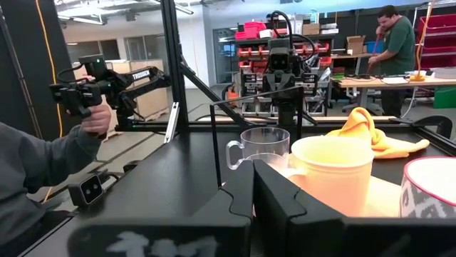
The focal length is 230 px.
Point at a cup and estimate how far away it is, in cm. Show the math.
Position in the image: (340, 183)
Edge pixels: (295, 167), (369, 180)
Size in the image = √((369 − 295)² + (180 − 167)²) = 75 px
True size ≈ 7.7 cm
Depth = focal length × true size ÷ size in the image = 230 × 7.7 ÷ 75 = 23.6 cm
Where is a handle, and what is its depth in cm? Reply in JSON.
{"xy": [233, 143], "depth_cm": 33.4}
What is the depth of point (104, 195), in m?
0.45
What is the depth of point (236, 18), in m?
4.59
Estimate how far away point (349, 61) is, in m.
3.64
